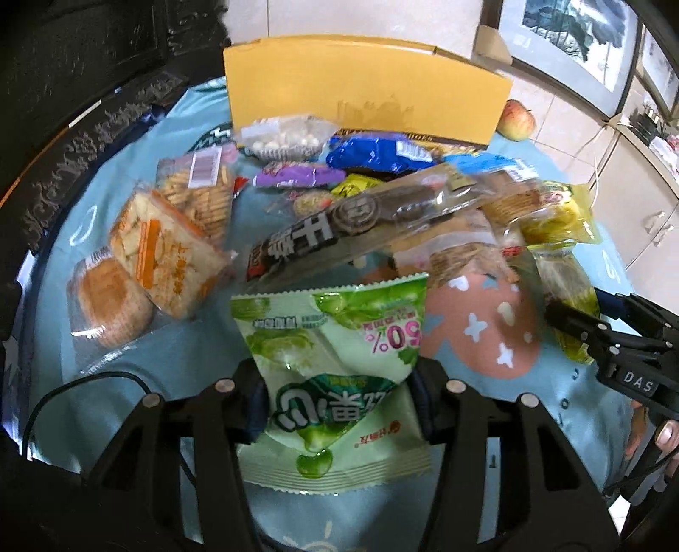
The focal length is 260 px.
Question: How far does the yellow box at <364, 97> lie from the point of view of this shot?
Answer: About 227mm.

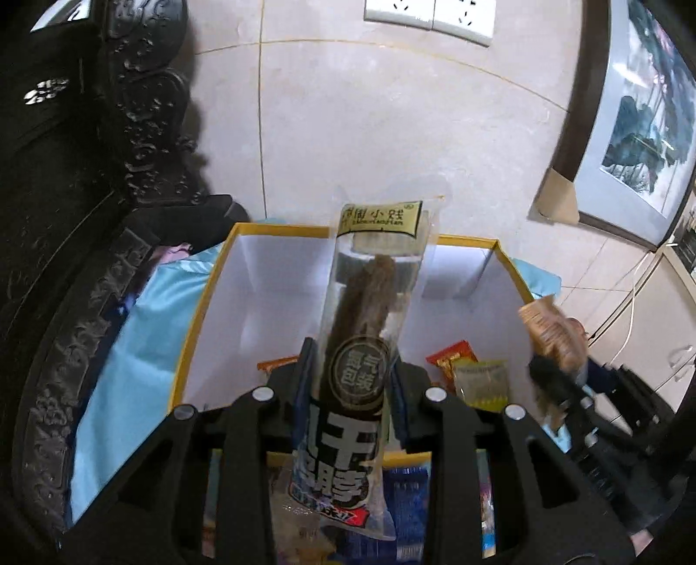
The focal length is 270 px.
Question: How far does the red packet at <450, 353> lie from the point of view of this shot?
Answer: About 294mm.

